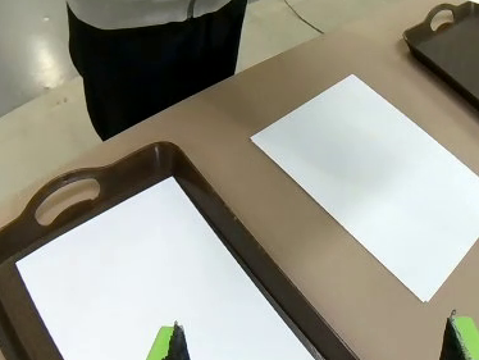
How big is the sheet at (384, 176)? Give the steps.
Physical size ≈ 29.7 cm
Edges: (306, 103), (466, 253)
Size in pixels = √((466 − 306)² + (253 − 103)²) = 219 px
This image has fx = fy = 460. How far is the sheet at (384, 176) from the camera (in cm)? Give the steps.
Depth = focal length × physical size / size in pixels = 460 × 29.7 / 219 = 62.4 cm
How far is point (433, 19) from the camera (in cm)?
81.4
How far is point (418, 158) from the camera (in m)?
0.625
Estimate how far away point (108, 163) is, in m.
0.522
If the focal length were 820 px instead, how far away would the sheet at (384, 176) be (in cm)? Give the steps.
Depth = focal length × physical size / size in pixels = 820 × 29.7 / 219 = 111.2 cm
